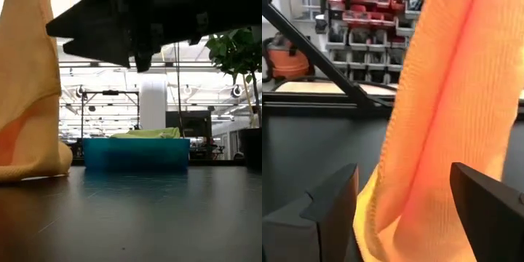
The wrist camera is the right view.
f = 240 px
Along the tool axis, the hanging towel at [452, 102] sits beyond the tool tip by 0.024 m.
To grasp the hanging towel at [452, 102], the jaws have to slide right.
